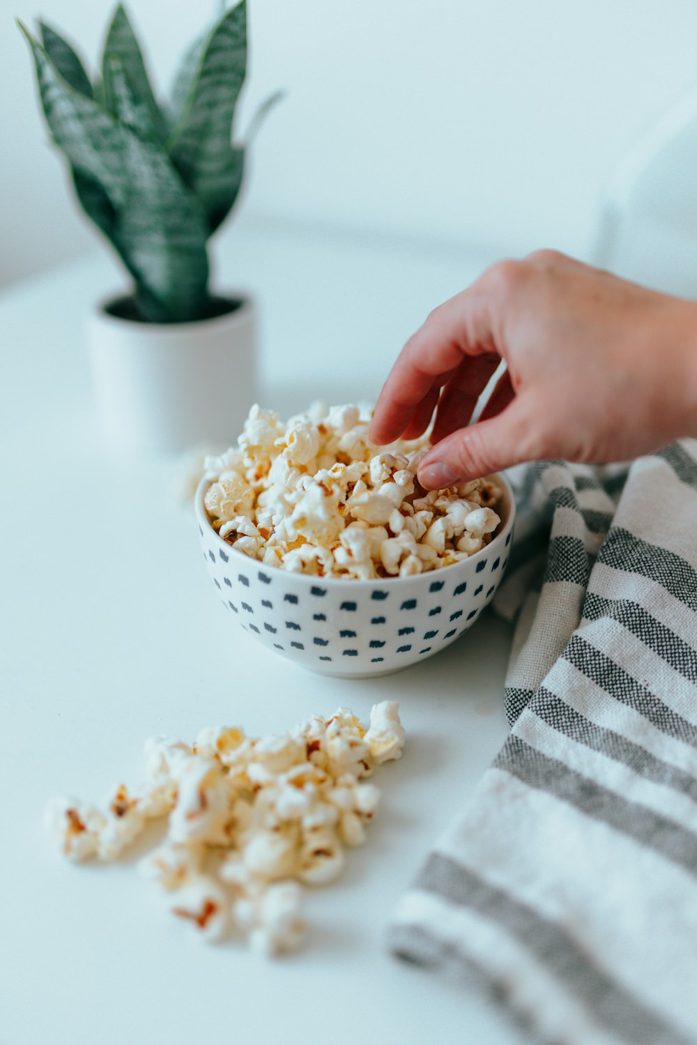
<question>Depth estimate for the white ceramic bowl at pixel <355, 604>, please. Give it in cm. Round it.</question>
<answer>50 cm</answer>
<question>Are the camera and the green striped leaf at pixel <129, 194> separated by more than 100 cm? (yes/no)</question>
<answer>no</answer>
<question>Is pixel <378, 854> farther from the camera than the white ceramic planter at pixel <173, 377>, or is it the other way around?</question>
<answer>the white ceramic planter at pixel <173, 377></answer>
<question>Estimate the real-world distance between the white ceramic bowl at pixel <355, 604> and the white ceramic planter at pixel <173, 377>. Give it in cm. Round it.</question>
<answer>28 cm</answer>
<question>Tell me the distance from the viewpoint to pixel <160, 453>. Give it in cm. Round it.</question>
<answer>76 cm</answer>
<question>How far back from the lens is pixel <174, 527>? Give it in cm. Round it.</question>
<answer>67 cm</answer>
